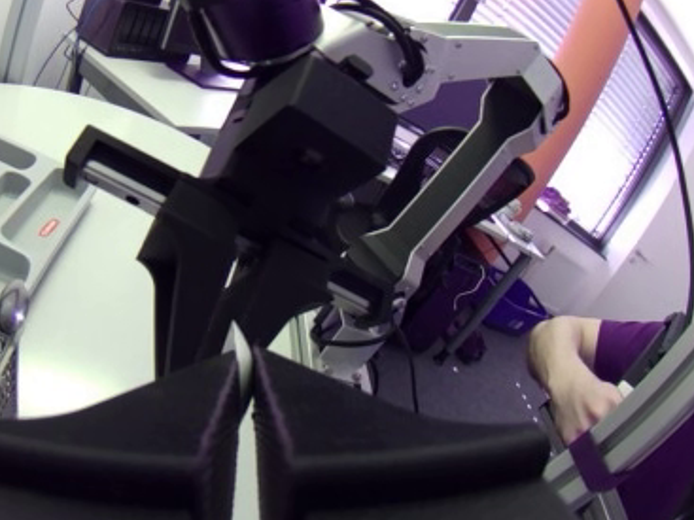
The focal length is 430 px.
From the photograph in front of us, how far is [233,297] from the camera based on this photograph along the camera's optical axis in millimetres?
163

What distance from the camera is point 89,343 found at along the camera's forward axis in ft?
1.182

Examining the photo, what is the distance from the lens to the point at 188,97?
110.1 centimetres

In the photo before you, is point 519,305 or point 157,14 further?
point 519,305

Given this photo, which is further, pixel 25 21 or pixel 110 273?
pixel 25 21

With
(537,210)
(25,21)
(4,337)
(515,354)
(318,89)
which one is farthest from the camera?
(537,210)

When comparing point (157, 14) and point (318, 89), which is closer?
point (318, 89)

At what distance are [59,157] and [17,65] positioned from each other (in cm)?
38.0

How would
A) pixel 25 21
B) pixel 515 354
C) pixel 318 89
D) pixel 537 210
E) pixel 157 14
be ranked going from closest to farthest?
pixel 318 89, pixel 25 21, pixel 157 14, pixel 515 354, pixel 537 210

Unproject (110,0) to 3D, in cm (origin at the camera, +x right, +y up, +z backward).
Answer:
(-67.8, 80.6, -98.8)

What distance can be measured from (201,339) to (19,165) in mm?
531

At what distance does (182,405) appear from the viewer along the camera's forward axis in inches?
2.46

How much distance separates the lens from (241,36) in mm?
174

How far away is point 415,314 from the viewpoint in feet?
6.127

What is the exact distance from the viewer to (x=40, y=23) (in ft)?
3.195

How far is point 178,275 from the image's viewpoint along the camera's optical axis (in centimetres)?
14.3

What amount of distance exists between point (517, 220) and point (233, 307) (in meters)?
2.493

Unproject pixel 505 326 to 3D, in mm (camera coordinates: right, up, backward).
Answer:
(1093, -442, -2756)

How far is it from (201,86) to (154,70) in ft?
0.538

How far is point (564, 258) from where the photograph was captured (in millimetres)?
3200

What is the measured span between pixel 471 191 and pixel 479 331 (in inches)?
83.48

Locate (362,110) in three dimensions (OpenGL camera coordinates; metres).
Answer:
(0.007, 0.052, -0.144)

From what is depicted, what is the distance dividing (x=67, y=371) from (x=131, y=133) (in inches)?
23.14
